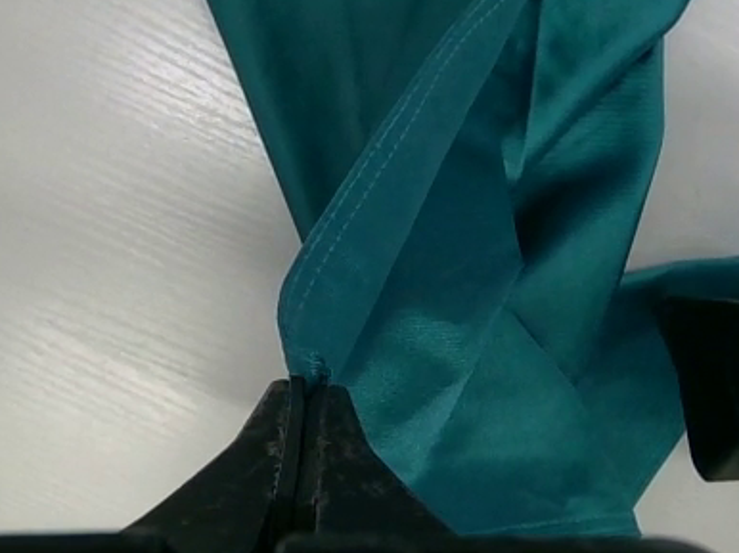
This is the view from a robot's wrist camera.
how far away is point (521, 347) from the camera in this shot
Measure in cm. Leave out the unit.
30.4

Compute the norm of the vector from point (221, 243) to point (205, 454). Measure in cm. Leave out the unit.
8.8

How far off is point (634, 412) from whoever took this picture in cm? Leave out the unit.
31.9

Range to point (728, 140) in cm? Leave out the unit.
31.4

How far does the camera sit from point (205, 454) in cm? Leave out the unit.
30.7

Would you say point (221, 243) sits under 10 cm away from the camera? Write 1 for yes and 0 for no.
0

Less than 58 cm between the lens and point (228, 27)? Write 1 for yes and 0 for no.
1

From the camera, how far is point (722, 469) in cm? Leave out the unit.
24.6

